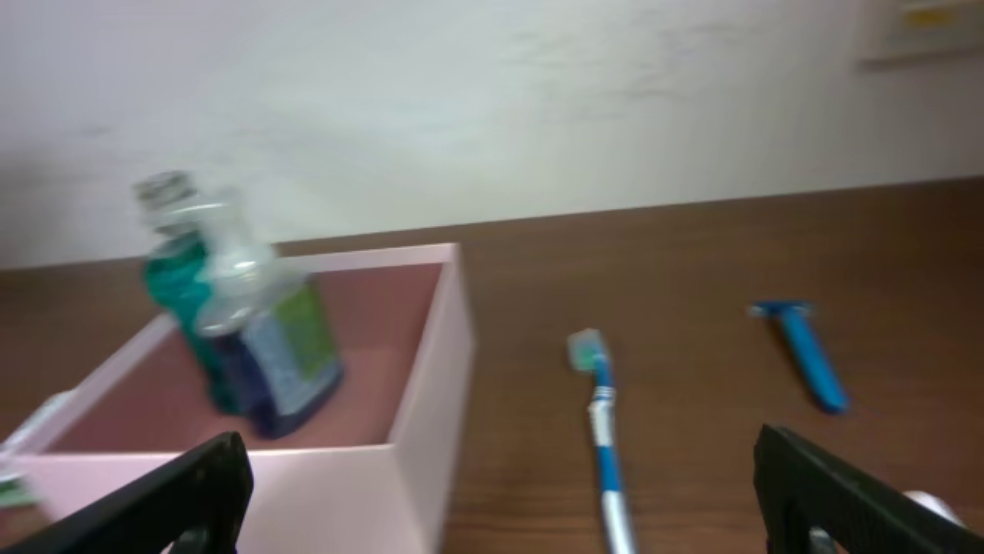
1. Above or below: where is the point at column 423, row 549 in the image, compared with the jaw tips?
In the image, the point at column 423, row 549 is below the jaw tips.
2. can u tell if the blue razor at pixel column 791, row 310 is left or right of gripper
To center on the blue razor at pixel column 791, row 310, the arm must translate right.
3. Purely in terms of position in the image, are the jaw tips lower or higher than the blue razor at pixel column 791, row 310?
In the image, the jaw tips appear lower than the blue razor at pixel column 791, row 310.
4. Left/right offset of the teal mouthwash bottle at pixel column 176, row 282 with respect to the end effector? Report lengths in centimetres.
Lining my fingers up with the teal mouthwash bottle at pixel column 176, row 282 takes a sideways move of 19.7 cm to the left.
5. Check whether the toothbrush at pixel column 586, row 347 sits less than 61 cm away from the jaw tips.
Yes
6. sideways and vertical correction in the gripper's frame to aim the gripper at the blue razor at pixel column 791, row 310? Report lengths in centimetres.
The sideways and vertical offset from the gripper's axis to the blue razor at pixel column 791, row 310 is 22.5 cm to the right and 10.6 cm down.
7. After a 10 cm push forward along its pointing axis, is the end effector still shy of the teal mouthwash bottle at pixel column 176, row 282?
Yes
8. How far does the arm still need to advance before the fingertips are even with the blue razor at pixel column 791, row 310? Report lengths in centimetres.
Ignoring sideways offset, the blue razor at pixel column 791, row 310 is ahead of the fingertips along the gripper's pointing direction by 25.6 cm.
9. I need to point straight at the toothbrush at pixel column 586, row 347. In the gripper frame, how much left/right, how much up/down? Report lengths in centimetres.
To line the gripper up with the toothbrush at pixel column 586, row 347 in its own frame, it should move 7.1 cm to the right and 12.9 cm down.
